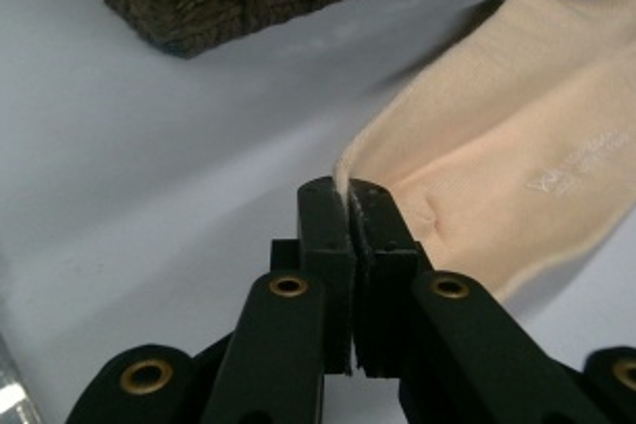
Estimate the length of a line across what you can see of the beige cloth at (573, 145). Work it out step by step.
Actual span ≈ 7.2 cm
Opposite edges: (468, 38), (631, 204)
Span in pixels = √((631 - 468)² + (204 - 38)²) = 233 px
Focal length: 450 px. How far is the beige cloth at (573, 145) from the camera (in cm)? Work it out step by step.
Distance = focal length × actual span / span in pixels = 450 × 7.2 / 233 = 13.9 cm
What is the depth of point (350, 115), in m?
0.139
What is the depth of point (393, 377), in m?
0.082
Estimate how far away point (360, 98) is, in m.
0.144
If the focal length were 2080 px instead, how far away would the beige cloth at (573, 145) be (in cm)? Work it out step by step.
Distance = focal length × actual span / span in pixels = 2080 × 7.2 / 233 = 64.3 cm
